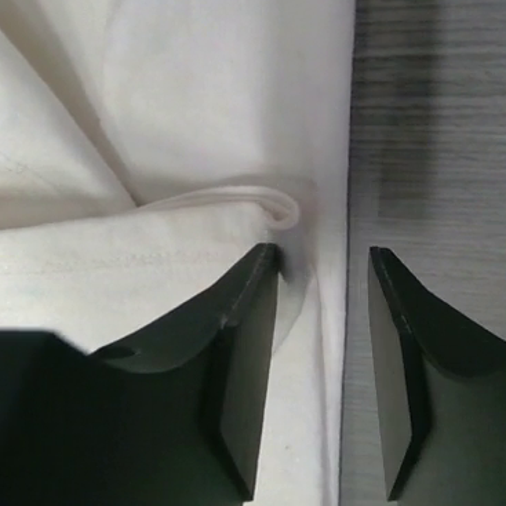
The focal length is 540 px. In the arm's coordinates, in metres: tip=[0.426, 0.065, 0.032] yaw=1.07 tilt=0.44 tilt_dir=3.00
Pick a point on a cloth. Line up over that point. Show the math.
Cloth: pixel (122, 33)
Going straight down, the gripper lands at: (327, 233)
Error right in the image ≈ -0.054 m
Error up in the image ≈ 0.056 m
Image right, in the arm's axes = (cos(yaw), sin(yaw)) = (cos(1.07), sin(1.07)) = (0.480, 0.877)
Image up, in the arm's axes = (-sin(yaw), cos(yaw)) = (-0.877, 0.480)
Move = error right × image right + error up × image up = -0.054 × (0.480, 0.877) + 0.056 × (-0.877, 0.480) = (-0.075, -0.020) m
New position = tip + move = (0.426, 0.065) + (-0.075, -0.020) = (0.351, 0.045) m
Distance to move = √((-0.075)² + (-0.020)²) = 0.078 m
Lined up before the move (within 0.02 m)? 0.078 ≥ 0.02, so no
